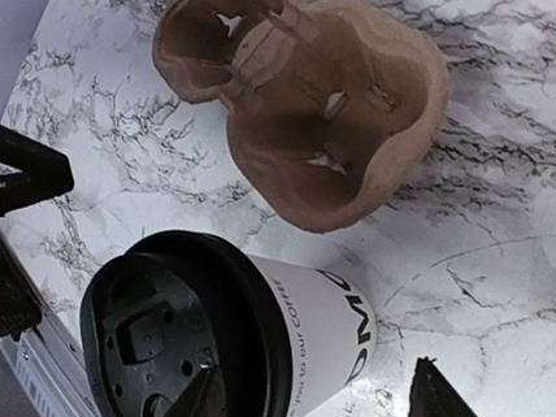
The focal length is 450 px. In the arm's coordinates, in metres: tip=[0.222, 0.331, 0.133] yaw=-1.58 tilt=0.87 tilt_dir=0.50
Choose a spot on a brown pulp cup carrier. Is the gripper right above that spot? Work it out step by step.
Brown pulp cup carrier: pixel (335, 90)
Going straight down, the gripper lands at: (445, 331)
Offset right in the image ≈ -0.050 m
Offset up in the image ≈ 0.132 m
Image right, in the arm's axes = (cos(yaw), sin(yaw)) = (cos(-1.58), sin(-1.58)) = (-0.009, -1.000)
Image up, in the arm's axes = (-sin(yaw), cos(yaw)) = (1.000, -0.009)
Move = offset right × image right + offset up × image up = -0.050 × (-0.009, -1.000) + 0.132 × (1.000, -0.009) = (0.132, 0.049) m
New position = tip + move = (0.222, 0.331) + (0.132, 0.049) = (0.354, 0.380) m
Length of the move = √(0.132² + 0.049²) = 0.141 m
Lined up (within 0.02 m)? 0.141 ≥ 0.02, so no
